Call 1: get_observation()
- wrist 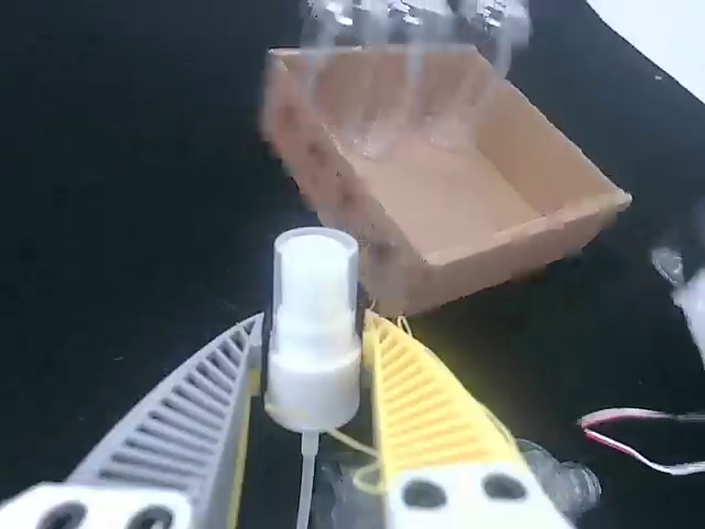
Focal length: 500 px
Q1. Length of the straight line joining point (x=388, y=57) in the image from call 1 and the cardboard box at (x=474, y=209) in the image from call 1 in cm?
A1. 11 cm

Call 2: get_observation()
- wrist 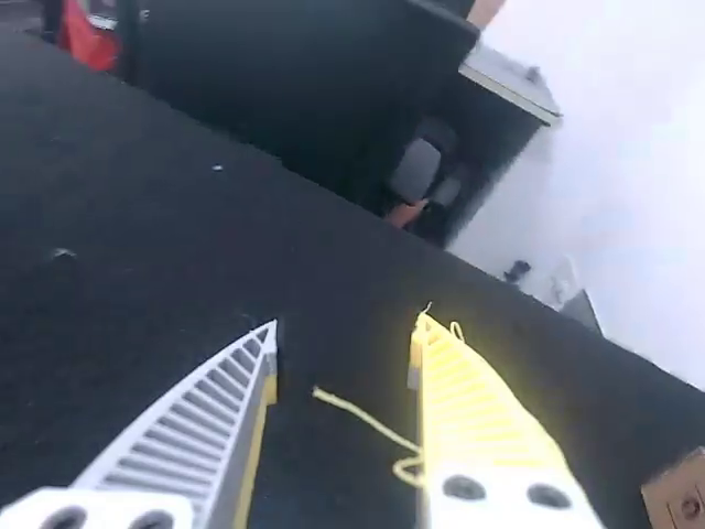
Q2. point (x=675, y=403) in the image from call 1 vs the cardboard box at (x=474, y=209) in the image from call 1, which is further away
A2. The cardboard box at (x=474, y=209) in the image from call 1

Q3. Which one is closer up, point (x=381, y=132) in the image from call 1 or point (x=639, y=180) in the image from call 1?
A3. Point (x=381, y=132) in the image from call 1

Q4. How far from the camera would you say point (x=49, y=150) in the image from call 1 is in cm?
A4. 28 cm

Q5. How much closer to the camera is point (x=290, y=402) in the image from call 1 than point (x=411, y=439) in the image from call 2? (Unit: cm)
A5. 17 cm

